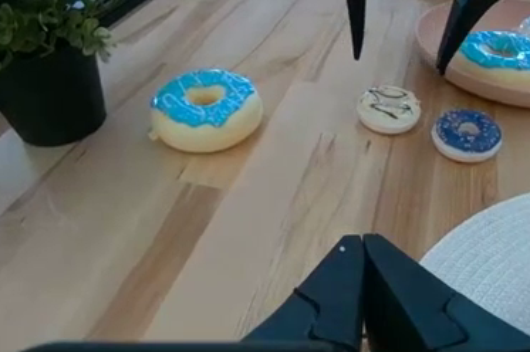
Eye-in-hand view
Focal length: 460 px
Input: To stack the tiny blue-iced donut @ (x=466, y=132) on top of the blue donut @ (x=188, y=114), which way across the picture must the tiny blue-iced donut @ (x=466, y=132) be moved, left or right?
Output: Left
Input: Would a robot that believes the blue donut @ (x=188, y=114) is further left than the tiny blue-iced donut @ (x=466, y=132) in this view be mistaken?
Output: No
